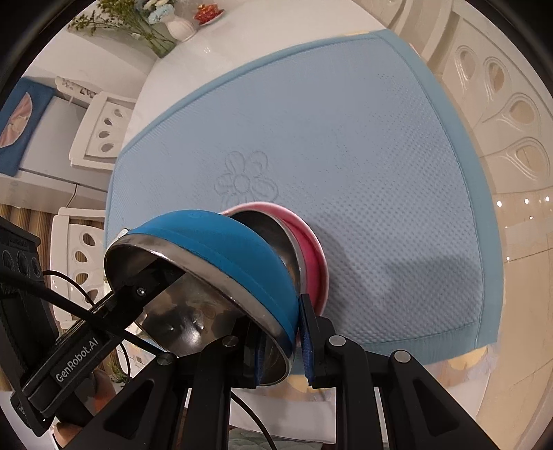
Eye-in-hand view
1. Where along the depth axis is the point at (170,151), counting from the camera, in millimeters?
337
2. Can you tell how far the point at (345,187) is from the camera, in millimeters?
213
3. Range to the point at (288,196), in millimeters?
238
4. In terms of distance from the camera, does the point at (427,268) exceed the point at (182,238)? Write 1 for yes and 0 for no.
1
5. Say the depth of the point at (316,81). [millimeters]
234
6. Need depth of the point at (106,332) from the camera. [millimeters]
73
